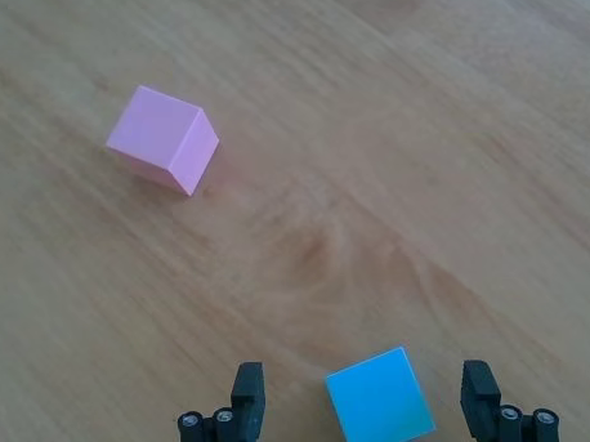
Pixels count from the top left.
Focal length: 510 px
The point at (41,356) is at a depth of 8.6 inches.
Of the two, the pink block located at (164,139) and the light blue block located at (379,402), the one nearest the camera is the light blue block.
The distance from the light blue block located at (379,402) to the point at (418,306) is 2.1 inches.
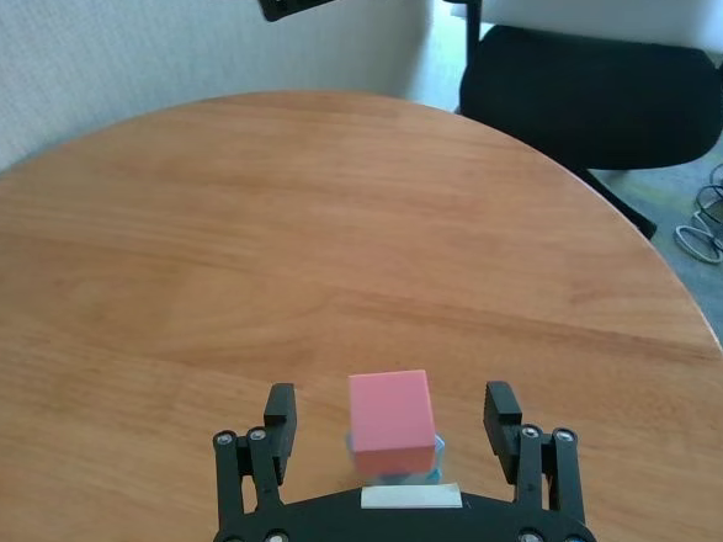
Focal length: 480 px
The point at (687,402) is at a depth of 10.5 inches.
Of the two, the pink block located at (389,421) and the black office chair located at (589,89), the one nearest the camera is the pink block.
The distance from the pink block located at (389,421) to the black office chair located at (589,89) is 41.8 inches.
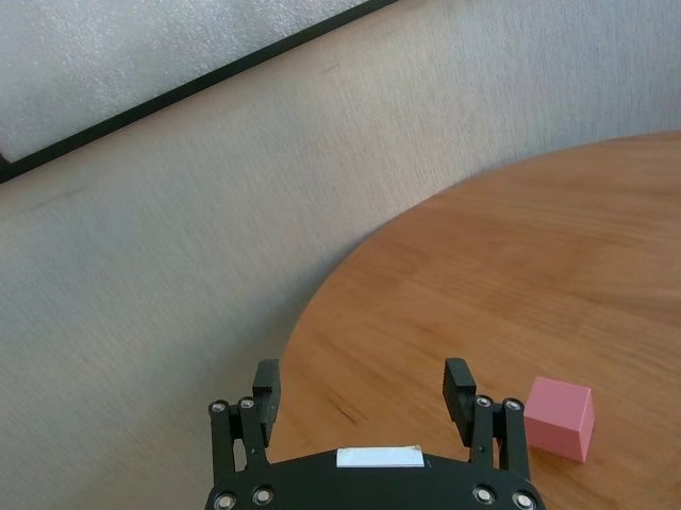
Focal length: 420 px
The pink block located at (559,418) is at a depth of 9.1 inches.
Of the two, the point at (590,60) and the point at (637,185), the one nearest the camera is the point at (637,185).
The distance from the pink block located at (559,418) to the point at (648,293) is 6.0 inches.
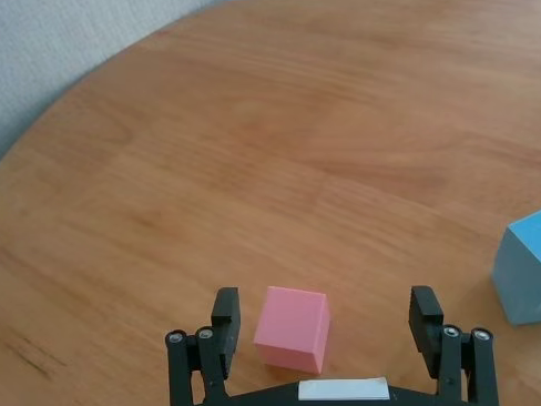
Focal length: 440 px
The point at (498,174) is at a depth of 10.9 inches.
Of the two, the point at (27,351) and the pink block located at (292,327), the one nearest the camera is the pink block located at (292,327).
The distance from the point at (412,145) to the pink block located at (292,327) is 6.6 inches.
